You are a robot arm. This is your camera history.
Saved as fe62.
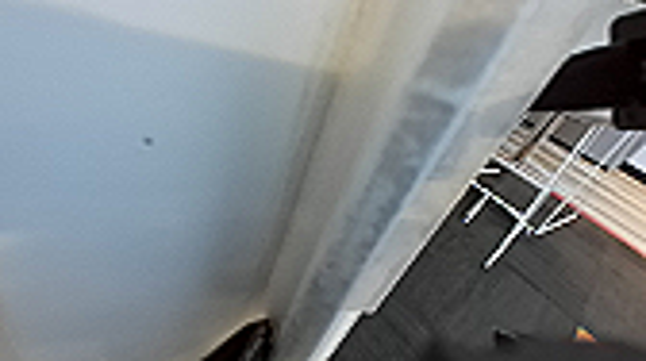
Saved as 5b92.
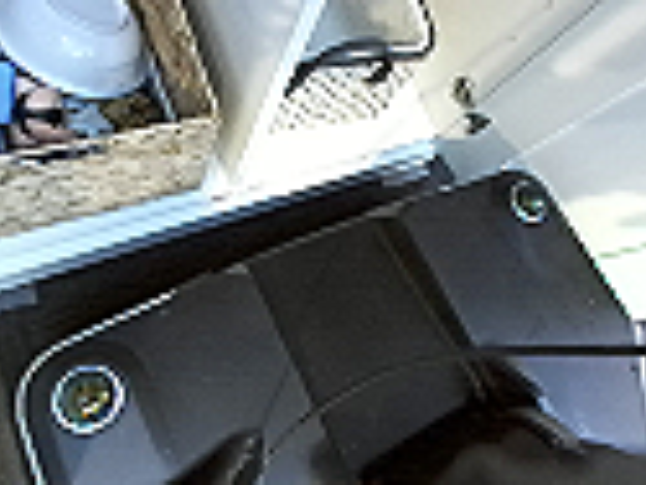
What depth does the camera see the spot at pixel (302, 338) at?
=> 0.49 metres.
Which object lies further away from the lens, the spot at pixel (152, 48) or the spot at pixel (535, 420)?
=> The spot at pixel (152, 48).
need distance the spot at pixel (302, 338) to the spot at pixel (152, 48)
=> 0.43 metres.
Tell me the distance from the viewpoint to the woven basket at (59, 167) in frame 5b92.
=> 0.45 metres.
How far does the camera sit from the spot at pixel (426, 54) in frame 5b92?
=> 0.66 metres.
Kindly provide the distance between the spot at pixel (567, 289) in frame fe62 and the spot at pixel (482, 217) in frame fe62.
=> 0.50 metres.
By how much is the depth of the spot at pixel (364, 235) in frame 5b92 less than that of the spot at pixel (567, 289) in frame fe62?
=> 1.03 metres.
